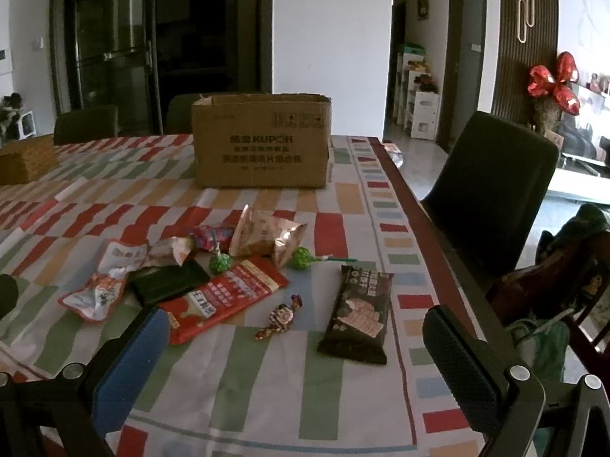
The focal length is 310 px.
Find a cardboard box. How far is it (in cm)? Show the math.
Pixel: (251, 139)
Edges: (194, 140), (329, 140)
Size in pixels = 329 - 194 = 135 px
Real size ≈ 22.9 cm
Distance = focal length · real size / size in pixels = 310 · 22.9 / 135 = 52.6 cm
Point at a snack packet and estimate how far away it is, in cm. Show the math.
Pixel: (262, 234)
Edges: (235, 229), (295, 248)
Size in pixels = √((295 - 235)² + (248 - 229)²) = 63 px
Real size ≈ 7.9 cm
Distance = focal length · real size / size in pixels = 310 · 7.9 / 63 = 38.9 cm
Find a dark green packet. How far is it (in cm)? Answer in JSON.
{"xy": [162, 284], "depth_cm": 31.3}
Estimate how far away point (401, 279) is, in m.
0.343
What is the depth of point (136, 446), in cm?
15.9
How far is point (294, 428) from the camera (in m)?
0.189
